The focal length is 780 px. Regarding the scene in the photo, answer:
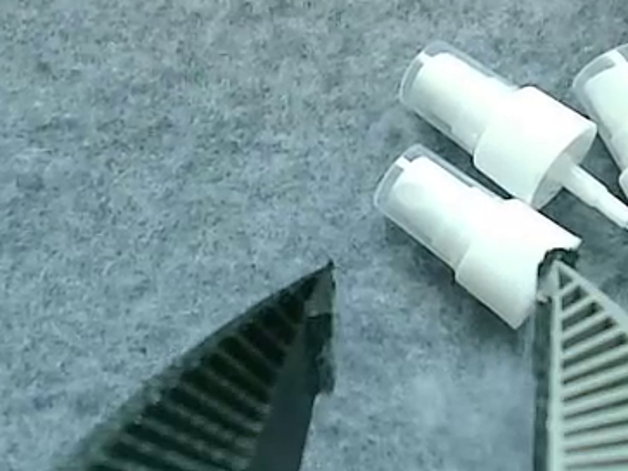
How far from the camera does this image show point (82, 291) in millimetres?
192

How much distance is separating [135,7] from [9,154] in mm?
51

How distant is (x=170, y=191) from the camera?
7.64 inches

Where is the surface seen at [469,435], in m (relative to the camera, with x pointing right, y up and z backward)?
(0.033, -0.042, -0.166)

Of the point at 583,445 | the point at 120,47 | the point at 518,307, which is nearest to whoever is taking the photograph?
the point at 583,445

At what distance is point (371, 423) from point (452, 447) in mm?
18

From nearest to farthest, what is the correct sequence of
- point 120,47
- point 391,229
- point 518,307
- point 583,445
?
point 583,445
point 518,307
point 391,229
point 120,47

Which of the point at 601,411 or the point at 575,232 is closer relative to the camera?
the point at 601,411

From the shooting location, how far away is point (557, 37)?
0.18 metres

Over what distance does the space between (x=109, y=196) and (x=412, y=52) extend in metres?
0.08

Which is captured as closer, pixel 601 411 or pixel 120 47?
pixel 601 411

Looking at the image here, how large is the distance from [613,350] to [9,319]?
144 millimetres

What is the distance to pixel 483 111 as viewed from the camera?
0.17 m

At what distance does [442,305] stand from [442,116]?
0.04 metres

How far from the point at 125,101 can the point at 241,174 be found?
0.04 m

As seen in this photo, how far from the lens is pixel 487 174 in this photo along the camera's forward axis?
0.17 m

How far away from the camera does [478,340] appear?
0.17 m

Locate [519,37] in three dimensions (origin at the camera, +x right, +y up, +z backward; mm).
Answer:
(51, 49, -187)

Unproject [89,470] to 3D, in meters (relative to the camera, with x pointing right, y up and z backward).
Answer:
(-0.024, -0.025, -0.089)

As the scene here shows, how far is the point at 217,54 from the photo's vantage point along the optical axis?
0.20 metres

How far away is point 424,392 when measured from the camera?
6.70 inches

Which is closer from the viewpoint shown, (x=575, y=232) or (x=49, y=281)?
(x=575, y=232)

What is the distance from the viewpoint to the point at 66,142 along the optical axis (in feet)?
0.67
